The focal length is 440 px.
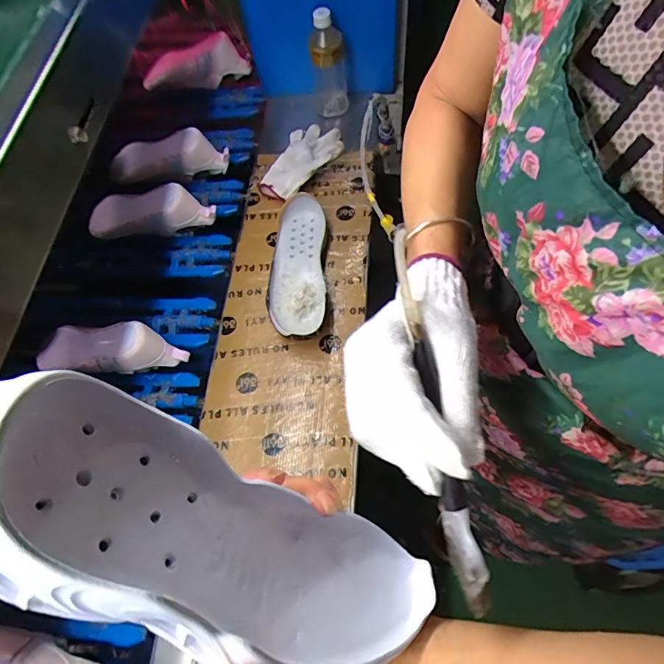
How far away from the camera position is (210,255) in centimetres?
79.2

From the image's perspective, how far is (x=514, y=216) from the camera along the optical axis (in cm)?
22.8

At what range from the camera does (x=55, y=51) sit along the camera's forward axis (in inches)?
15.36

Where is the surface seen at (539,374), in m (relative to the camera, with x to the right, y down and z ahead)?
(0.150, 0.031, 0.314)

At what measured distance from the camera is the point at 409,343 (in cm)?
25.9

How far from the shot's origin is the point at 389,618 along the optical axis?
10.06 inches

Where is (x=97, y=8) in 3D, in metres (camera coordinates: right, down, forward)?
(-0.243, -0.335, 0.451)

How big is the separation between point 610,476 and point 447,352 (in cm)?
18.8

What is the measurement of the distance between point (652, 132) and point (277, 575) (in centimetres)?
26.7

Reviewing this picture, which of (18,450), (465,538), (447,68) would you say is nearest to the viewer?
(18,450)

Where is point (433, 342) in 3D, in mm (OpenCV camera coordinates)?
(62, 7, 266)

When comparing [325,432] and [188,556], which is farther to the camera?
[325,432]

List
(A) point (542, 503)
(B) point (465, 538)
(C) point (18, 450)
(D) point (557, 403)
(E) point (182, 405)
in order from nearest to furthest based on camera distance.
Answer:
1. (C) point (18, 450)
2. (B) point (465, 538)
3. (D) point (557, 403)
4. (A) point (542, 503)
5. (E) point (182, 405)

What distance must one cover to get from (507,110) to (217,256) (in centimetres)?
64.4

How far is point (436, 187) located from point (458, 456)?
222mm

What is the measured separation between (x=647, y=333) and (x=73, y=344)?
0.710 metres

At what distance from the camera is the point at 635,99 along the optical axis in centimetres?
17.1

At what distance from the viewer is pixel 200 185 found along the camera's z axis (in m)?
0.825

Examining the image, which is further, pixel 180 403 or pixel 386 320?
pixel 180 403

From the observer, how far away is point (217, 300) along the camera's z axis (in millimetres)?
762

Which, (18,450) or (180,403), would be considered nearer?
(18,450)

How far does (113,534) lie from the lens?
173 mm

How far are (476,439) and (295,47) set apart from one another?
74.6 cm
